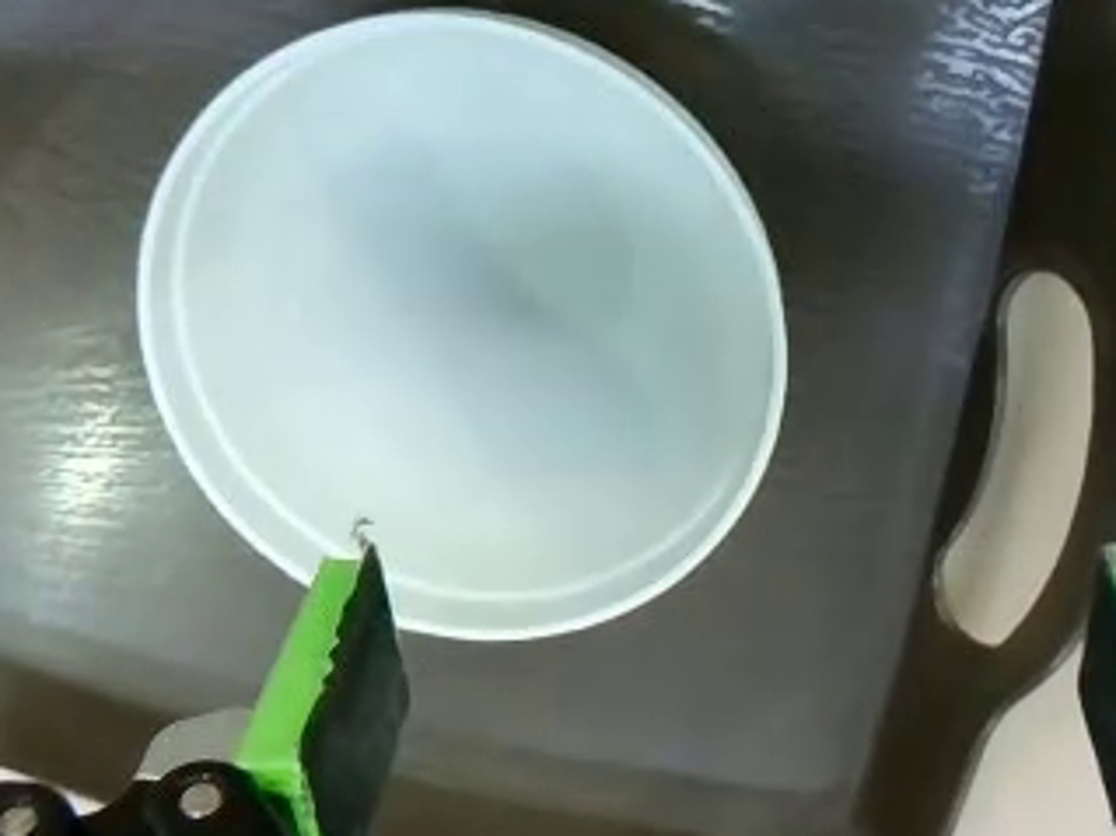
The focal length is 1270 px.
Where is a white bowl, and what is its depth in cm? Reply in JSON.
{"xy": [456, 288], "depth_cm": 25.5}
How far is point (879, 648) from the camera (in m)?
0.29
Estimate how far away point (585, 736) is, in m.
0.30
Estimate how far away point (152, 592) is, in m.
0.30
